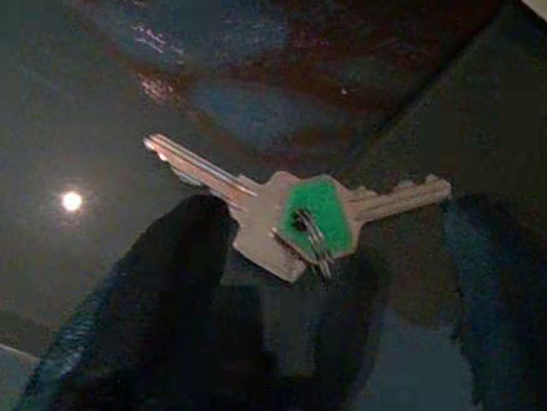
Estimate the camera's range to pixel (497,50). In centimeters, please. 14.5
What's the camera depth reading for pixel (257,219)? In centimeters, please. 12.8
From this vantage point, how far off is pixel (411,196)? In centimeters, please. 13.1
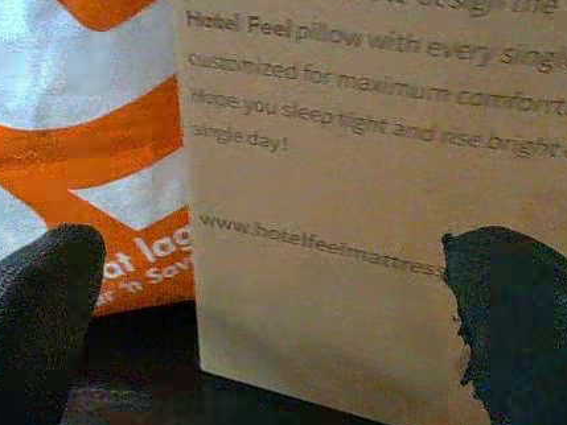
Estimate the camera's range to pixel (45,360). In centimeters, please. 7.4
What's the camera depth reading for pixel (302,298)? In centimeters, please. 23.5
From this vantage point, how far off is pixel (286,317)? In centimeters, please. 24.6
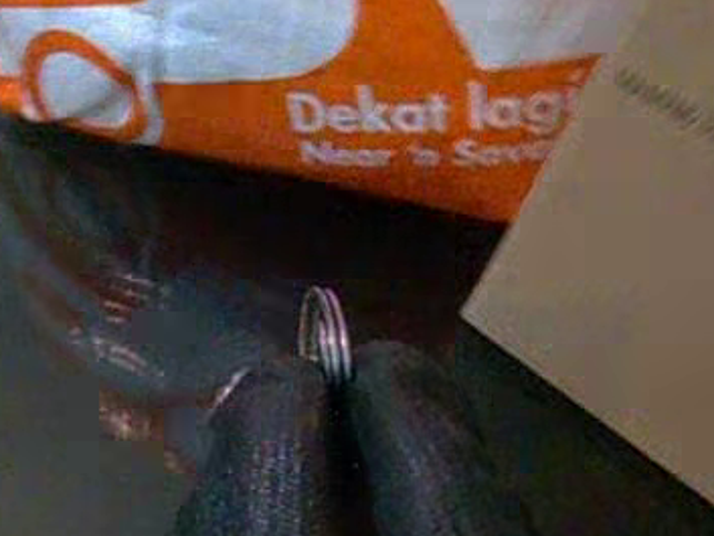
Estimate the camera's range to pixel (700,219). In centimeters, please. 22.9
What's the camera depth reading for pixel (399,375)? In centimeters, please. 8.5
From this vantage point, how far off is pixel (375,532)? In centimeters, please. 6.7
